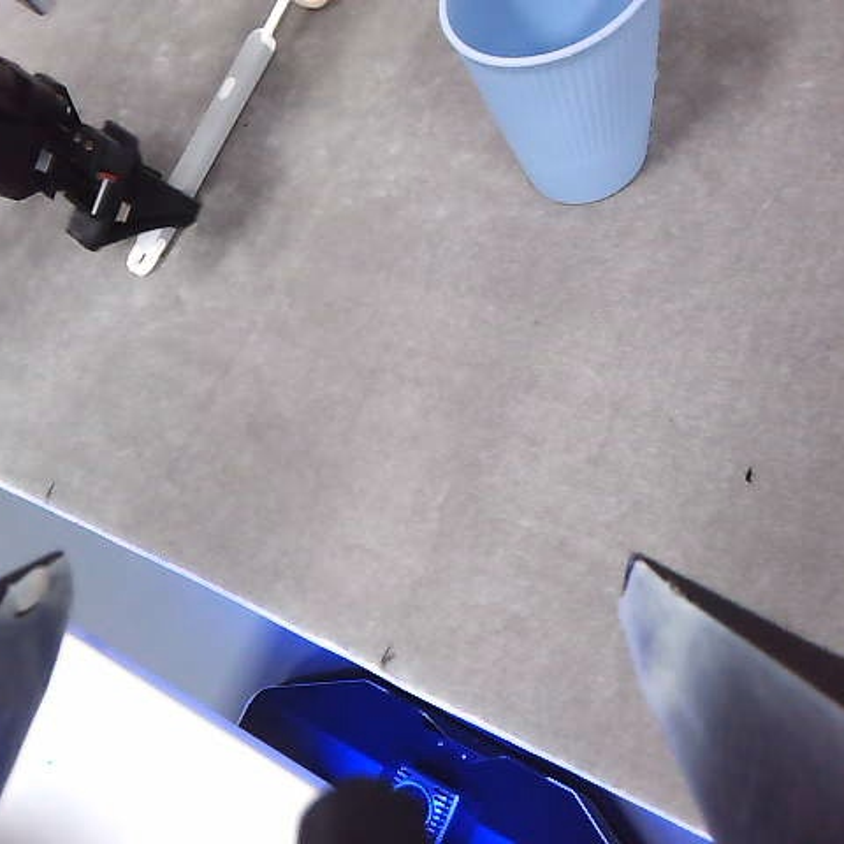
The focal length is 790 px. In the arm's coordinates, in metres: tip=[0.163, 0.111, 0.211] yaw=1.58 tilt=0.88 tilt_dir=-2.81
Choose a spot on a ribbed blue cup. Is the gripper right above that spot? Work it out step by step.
Ribbed blue cup: pixel (561, 69)
Spot straight below the gripper: (533, 704)
Error right in the picture ≈ 0.045 m
Error up in the picture ≈ 0.201 m
Picture right, in the arm's axes = (cos(yaw), sin(yaw)) = (cos(1.58), sin(1.58)) = (-0.009, 1.000)
Picture up, in the arm's axes = (-sin(yaw), cos(yaw)) = (-1.000, -0.009)
Move = error right × picture right + error up × picture up = 0.045 × (-0.009, 1.000) + 0.201 × (-1.000, -0.009) = (-0.201, 0.043) m
New position = tip + move = (0.163, 0.111) + (-0.201, 0.043) = (-0.038, 0.154) m
Length of the move = √((-0.201)² + 0.043²) = 0.206 m
Lined up (within 0.02 m)? 0.206 ≥ 0.02, so no
